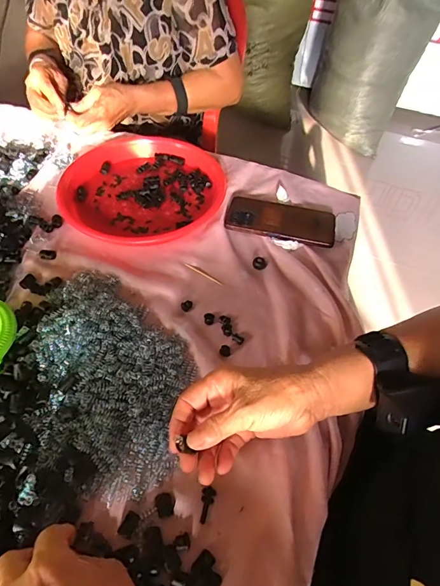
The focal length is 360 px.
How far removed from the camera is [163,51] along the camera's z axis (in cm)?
70.0

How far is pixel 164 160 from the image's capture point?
648 mm

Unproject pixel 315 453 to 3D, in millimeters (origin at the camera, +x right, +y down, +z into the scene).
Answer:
(91, 153, 347)

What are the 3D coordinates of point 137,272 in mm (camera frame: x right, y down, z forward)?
(-112, -27, 496)

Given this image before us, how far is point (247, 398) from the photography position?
0.30 m

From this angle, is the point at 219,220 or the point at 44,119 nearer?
the point at 219,220

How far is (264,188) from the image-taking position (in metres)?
0.62

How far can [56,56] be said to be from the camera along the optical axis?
2.604 ft

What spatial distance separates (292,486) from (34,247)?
0.45 m

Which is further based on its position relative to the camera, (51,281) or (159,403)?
(51,281)

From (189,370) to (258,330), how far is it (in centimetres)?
9.9

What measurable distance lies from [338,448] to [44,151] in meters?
0.66

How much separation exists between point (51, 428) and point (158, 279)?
217mm

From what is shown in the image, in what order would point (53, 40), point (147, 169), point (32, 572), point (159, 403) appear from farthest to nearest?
1. point (53, 40)
2. point (147, 169)
3. point (159, 403)
4. point (32, 572)

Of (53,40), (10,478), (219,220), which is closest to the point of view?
(10,478)

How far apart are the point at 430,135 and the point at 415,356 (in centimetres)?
184.6

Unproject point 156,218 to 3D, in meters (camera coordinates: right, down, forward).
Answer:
(-0.097, -0.113, 0.558)

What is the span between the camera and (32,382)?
37.6 centimetres

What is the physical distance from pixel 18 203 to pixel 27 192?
39 millimetres

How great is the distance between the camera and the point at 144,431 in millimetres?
363

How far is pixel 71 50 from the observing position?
29.98 inches

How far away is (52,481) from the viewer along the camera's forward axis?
33.4 cm

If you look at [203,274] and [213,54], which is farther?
[213,54]
